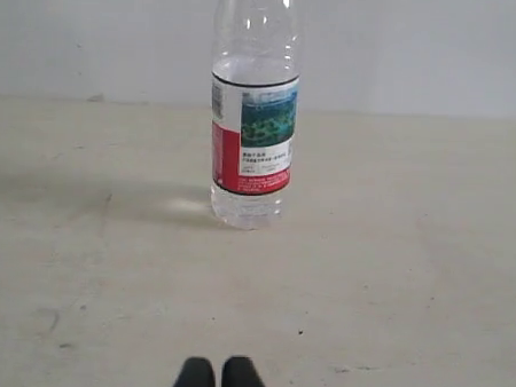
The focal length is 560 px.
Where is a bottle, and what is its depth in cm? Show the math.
Position in the image: (257, 25)
Edge pixels: (213, 110), (295, 112)
Size in pixels = √((295 − 213)² + (112 − 110)²) = 82 px
Actual size ≈ 6.1 cm
Depth = focal length × actual size / size in pixels = 560 × 6.1 / 82 = 41.7 cm
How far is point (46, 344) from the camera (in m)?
0.363
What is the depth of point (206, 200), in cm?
50.8
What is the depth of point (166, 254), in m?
0.441
